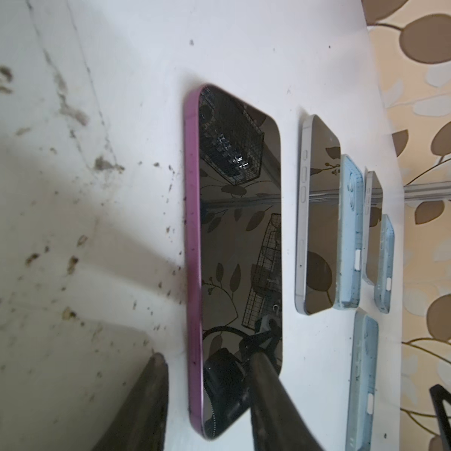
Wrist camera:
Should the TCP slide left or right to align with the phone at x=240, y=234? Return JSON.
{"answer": "right"}
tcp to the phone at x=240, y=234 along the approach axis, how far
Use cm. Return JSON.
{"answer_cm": 4.9}
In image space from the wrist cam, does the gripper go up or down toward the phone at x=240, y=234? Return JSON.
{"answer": "up"}
